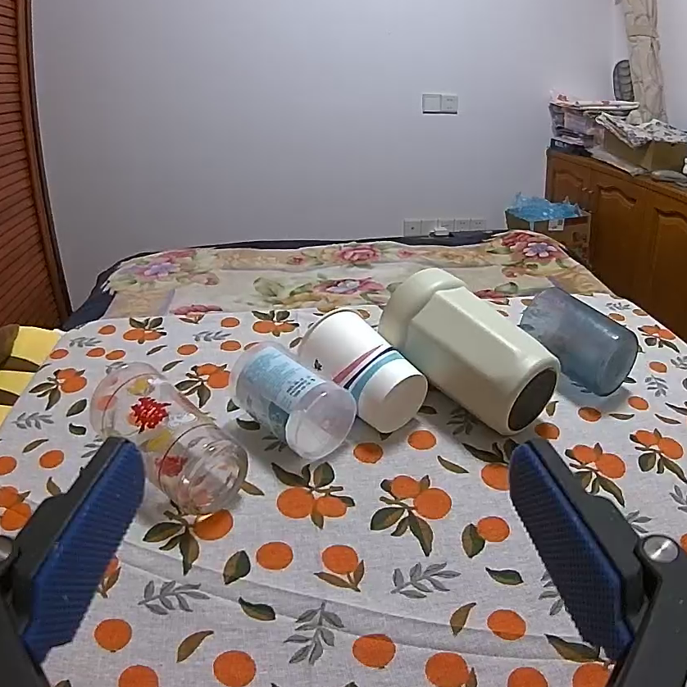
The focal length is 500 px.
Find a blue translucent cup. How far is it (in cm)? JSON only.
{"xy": [579, 339], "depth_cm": 40.5}
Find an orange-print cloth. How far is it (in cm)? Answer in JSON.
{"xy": [333, 581], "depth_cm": 24.2}
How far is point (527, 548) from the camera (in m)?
0.254
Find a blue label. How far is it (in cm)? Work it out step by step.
Location: (293, 397)
Opposite edges: (255, 417), (294, 360)
Span in the image = √((294 - 255)² + (417 - 360)²) = 69 px
Real span ≈ 4.8 cm
Distance from the camera = focal length · real span / span in the image = 500 · 4.8 / 69 = 34.8 cm
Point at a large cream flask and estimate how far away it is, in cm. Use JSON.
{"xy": [468, 352], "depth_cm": 34.7}
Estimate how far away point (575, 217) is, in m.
1.953
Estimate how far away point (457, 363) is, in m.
0.352
